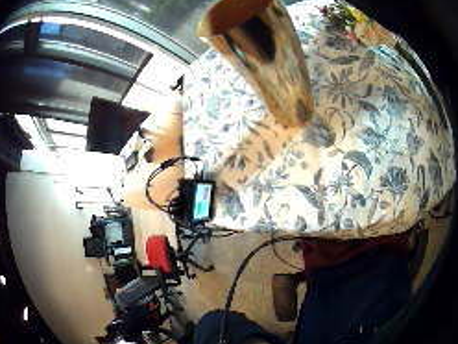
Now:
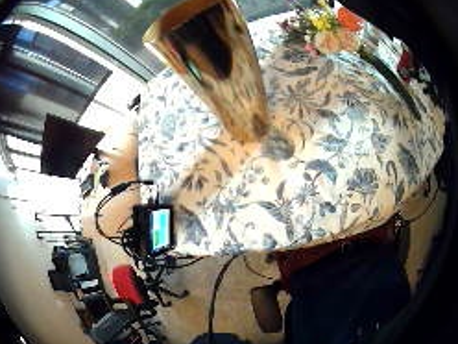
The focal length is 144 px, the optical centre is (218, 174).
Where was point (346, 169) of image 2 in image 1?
[381, 165]
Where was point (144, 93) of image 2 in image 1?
[188, 75]
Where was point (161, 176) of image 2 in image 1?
[205, 154]
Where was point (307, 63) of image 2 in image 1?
[350, 52]
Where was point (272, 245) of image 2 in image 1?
[302, 228]
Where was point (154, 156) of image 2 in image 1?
[199, 135]
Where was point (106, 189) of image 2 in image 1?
[150, 164]
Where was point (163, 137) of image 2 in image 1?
[208, 118]
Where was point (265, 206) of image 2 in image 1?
[301, 189]
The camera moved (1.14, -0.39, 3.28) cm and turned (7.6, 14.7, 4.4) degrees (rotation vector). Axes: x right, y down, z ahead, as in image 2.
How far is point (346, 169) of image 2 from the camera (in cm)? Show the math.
Same point in image 1: (381, 165)
Lens distortion: too large to triangulate
Estimated depth: about 27.7 cm
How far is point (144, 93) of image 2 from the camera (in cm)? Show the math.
Same point in image 1: (188, 75)
Lens distortion: too large to triangulate
Estimated depth: about 61.3 cm
